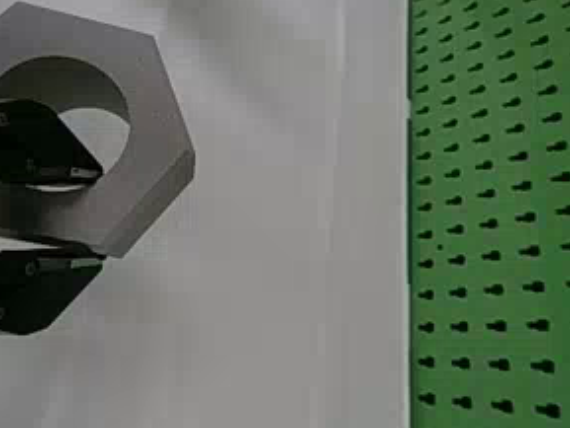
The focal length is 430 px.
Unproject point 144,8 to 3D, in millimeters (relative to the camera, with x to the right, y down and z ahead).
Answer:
(-136, -198, 406)

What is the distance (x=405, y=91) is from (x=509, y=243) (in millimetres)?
365

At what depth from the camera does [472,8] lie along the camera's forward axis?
2.750 ft

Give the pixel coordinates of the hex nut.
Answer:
(156, 115)

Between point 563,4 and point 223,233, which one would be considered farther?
point 563,4

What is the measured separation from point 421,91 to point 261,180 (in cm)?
51.5

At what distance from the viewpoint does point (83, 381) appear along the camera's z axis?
0.33 meters

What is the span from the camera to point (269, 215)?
488 millimetres

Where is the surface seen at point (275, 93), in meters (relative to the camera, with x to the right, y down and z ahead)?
(-0.013, -0.149, 0.529)

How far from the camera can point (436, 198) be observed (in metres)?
0.74

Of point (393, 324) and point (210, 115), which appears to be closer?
point (210, 115)

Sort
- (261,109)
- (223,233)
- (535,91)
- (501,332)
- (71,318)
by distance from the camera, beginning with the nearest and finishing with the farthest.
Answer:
(71,318), (223,233), (261,109), (501,332), (535,91)

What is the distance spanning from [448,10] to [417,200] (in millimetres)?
419

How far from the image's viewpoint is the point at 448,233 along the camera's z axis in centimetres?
70.0

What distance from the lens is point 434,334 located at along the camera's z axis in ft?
2.13

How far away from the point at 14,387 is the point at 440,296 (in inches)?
22.55

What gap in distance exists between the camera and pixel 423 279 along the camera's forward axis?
0.70 metres

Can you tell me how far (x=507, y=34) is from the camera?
2.500 feet
